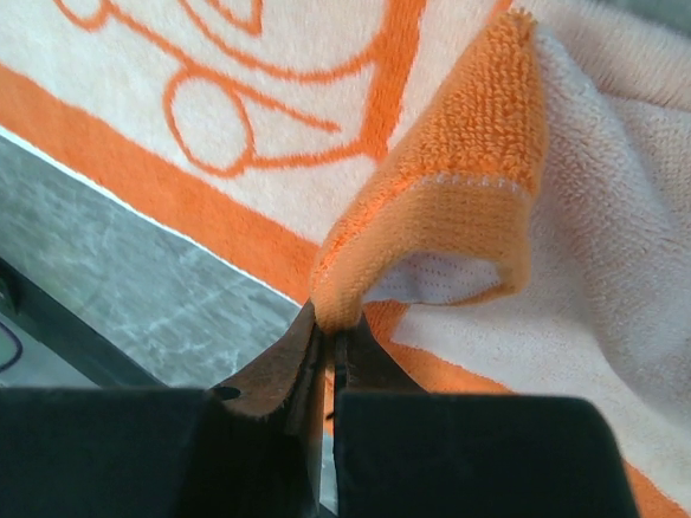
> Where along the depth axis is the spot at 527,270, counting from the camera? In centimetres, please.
Around 13.4 cm.
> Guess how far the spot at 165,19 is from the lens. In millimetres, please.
Around 169 mm.
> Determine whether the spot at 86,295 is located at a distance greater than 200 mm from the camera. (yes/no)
Yes.
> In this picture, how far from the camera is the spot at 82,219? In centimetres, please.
Around 31.8 cm.
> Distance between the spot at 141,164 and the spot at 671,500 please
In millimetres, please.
Around 277 mm.
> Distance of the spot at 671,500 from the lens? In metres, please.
Around 0.187 m.
